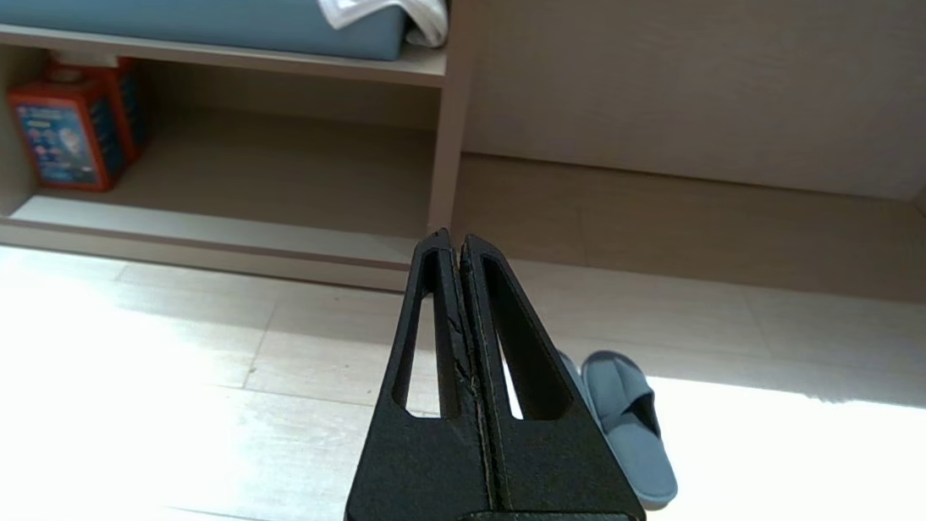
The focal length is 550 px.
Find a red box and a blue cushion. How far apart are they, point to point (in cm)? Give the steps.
Red box: at (63, 112), depth ≈ 97.7 cm
Blue cushion: at (226, 3), depth ≈ 74.4 cm
Gap across the image ≈ 38.4 cm
Depth gap = 97.7 - 74.4 = 23.3 cm
Total distance = √(gap across the image² + depth gap²) = √(38.4² + 23.3²) = 44.9 cm
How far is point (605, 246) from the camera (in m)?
1.177
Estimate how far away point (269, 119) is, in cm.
133.2
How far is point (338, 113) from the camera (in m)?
1.337
